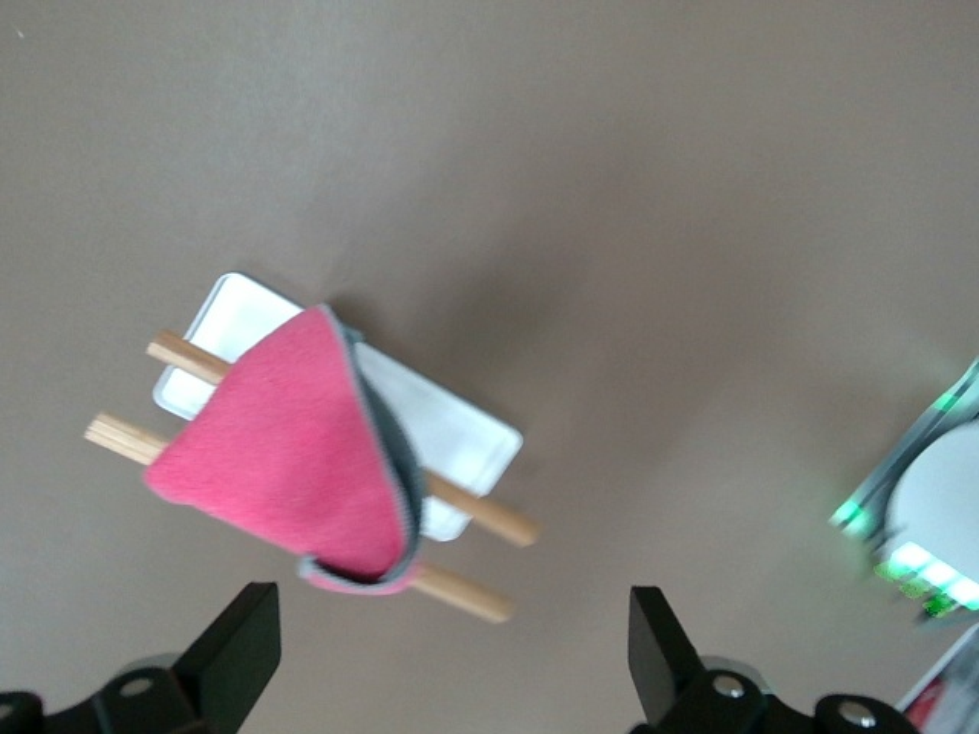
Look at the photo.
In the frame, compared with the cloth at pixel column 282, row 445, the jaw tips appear lower.
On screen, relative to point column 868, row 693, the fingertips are higher.
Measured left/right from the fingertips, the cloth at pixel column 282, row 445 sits 9.7 centimetres to the left.
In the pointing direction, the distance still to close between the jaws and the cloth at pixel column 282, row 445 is 13.7 centimetres.
